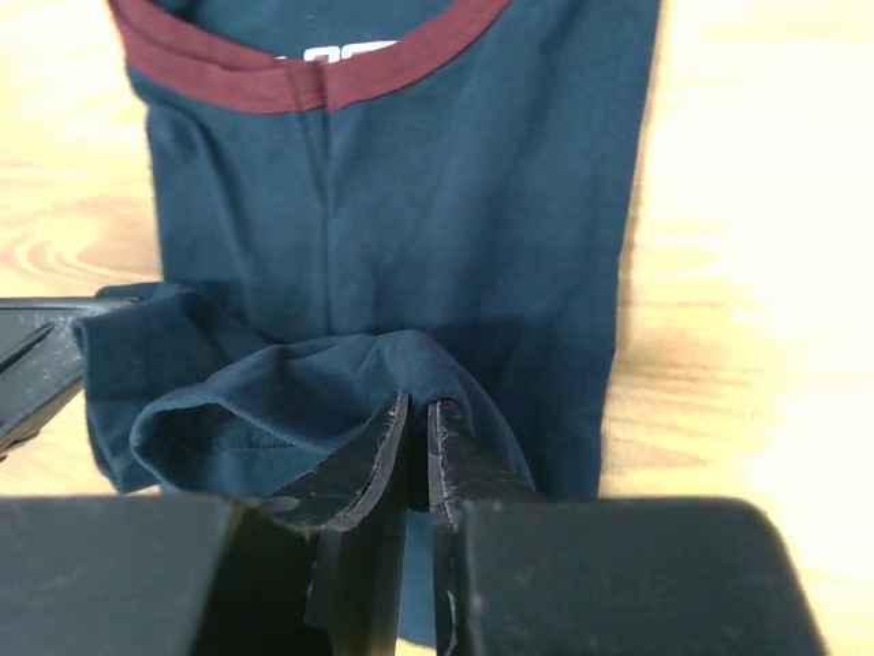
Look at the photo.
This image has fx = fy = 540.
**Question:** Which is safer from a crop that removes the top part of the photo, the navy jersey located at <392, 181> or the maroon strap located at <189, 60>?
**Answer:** the navy jersey

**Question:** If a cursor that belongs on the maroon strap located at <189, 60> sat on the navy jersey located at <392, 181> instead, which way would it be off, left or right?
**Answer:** right

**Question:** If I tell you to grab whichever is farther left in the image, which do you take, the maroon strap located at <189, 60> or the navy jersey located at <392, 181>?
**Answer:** the maroon strap

